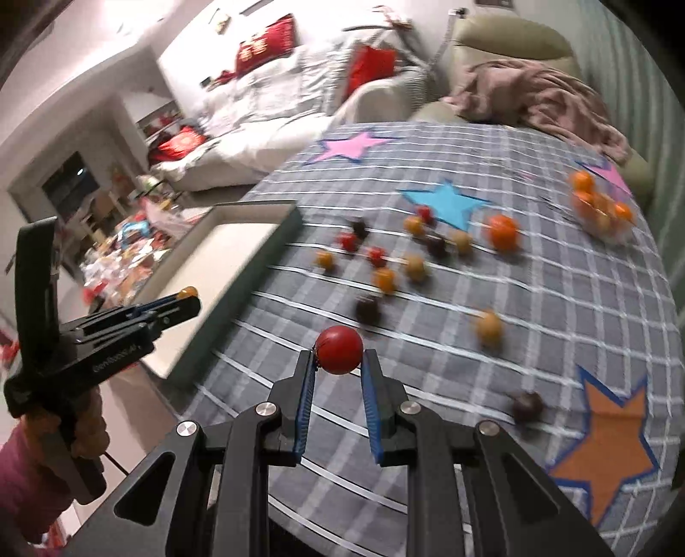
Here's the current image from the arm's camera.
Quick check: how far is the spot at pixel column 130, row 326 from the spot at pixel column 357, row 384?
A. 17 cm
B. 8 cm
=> A. 17 cm
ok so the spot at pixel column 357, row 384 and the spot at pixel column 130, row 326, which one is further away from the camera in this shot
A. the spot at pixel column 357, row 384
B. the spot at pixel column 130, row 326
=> A. the spot at pixel column 357, row 384
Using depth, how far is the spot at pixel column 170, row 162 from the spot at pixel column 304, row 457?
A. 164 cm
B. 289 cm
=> B. 289 cm
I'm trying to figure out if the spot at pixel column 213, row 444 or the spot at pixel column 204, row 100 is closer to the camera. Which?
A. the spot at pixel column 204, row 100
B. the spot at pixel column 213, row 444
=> B. the spot at pixel column 213, row 444
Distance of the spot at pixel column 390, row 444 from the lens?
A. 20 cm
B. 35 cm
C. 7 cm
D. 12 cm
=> C. 7 cm
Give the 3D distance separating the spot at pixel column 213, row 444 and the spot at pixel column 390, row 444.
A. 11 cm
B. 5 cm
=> B. 5 cm
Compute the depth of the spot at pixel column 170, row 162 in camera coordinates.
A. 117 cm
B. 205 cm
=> B. 205 cm
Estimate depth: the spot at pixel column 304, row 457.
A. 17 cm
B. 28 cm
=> A. 17 cm
